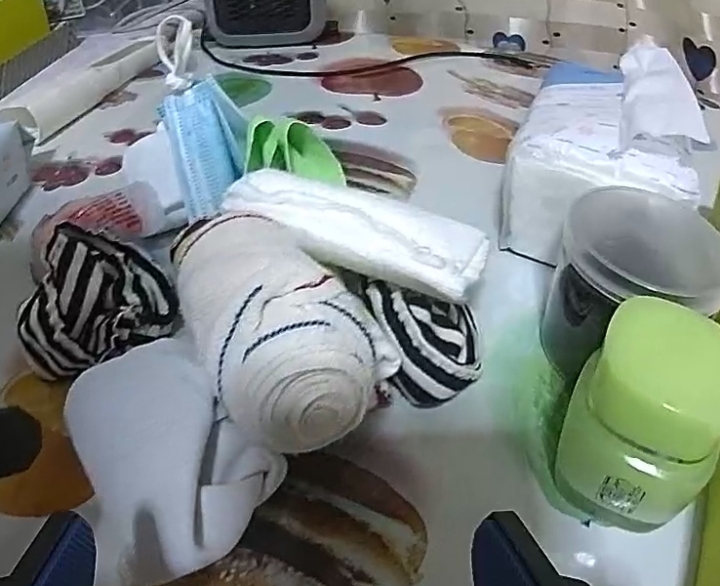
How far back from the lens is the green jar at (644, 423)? 0.151 meters.
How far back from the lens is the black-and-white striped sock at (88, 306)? 0.222 meters.
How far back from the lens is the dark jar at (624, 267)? 0.191 meters.
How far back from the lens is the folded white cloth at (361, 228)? 0.211 meters.
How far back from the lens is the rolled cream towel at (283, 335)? 0.151 meters.
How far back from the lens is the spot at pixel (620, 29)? 0.615 meters.
